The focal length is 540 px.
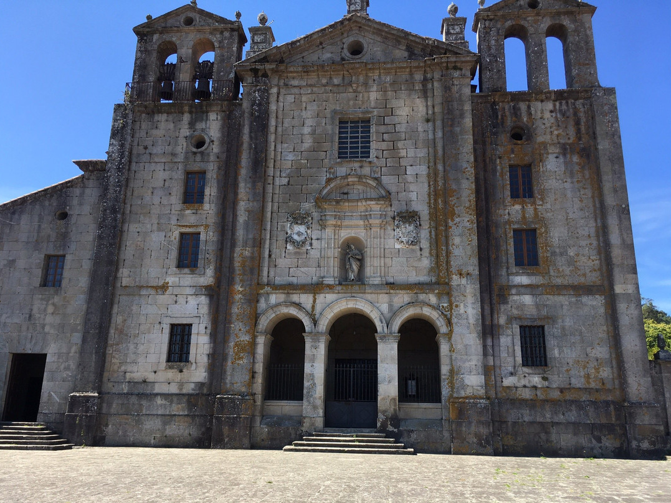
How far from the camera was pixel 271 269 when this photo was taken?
20.7m

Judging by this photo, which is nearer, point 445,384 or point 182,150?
point 445,384

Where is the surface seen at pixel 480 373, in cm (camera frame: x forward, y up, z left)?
(1869, -425, -504)

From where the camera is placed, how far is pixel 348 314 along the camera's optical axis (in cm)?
2264

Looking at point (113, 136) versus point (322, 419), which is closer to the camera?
point (322, 419)

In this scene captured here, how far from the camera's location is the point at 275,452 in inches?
703

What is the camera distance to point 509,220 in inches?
817

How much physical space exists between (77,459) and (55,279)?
31.0 ft

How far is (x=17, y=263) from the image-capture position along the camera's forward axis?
2223 cm

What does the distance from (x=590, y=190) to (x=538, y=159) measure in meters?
2.27

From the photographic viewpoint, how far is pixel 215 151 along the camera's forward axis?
22.4m

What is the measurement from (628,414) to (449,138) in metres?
11.7

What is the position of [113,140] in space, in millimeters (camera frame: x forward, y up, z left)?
(22979, 4751, 9477)

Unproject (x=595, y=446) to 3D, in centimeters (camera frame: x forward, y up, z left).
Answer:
(1818, -660, -878)

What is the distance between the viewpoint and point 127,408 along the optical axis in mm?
19839

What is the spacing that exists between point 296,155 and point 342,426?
35.6ft

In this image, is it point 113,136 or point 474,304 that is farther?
point 113,136

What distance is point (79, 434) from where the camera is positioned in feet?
64.0

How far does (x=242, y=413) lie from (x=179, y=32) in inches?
666

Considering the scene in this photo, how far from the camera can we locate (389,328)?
19.5 metres

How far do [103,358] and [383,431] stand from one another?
35.6 ft
